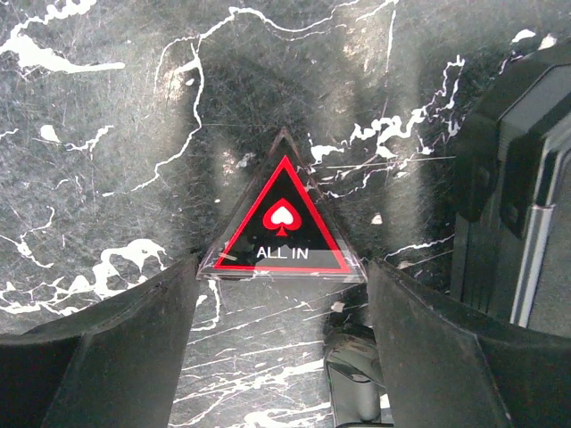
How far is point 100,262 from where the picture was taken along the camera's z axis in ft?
0.500

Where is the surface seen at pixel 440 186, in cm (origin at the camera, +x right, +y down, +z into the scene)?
(5.9, -1.2, 13.3)

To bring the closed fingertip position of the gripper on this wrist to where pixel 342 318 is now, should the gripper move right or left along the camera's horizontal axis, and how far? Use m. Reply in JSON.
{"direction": "right", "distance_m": 0.028}

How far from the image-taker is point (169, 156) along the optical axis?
128mm

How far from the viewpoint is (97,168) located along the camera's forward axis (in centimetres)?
13.0

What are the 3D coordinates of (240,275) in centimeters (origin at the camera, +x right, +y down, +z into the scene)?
(-1.9, 2.5, 14.8)

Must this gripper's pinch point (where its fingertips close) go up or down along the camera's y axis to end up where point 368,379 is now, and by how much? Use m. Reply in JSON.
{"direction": "down", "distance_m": 0.050}

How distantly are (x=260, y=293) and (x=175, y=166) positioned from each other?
0.225 ft

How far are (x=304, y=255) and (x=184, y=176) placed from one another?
56mm

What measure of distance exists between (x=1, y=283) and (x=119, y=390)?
12.5cm

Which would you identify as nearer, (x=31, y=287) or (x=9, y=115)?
(x=9, y=115)

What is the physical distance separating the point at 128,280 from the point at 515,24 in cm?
17.4

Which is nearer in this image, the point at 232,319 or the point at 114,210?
the point at 114,210

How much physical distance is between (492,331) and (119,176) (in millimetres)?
128

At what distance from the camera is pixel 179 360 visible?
0.121 m

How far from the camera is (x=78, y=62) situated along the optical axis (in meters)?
0.112

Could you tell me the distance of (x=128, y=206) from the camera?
0.454ft

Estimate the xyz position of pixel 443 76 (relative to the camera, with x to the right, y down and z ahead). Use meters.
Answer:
(0.051, -0.046, 0.113)

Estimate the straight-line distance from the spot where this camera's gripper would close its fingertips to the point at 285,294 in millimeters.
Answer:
19

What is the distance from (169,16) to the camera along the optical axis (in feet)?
0.346

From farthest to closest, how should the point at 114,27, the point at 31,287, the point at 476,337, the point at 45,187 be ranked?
the point at 31,287 > the point at 45,187 > the point at 114,27 > the point at 476,337

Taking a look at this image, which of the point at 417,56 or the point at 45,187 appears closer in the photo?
the point at 417,56

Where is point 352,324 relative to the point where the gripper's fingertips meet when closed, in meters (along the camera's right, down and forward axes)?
(0.032, 0.028, 0.008)

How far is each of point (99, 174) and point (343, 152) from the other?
0.092 meters

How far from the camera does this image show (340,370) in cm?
15.7

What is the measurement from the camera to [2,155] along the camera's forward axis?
12.8cm

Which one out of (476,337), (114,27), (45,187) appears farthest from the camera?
(45,187)
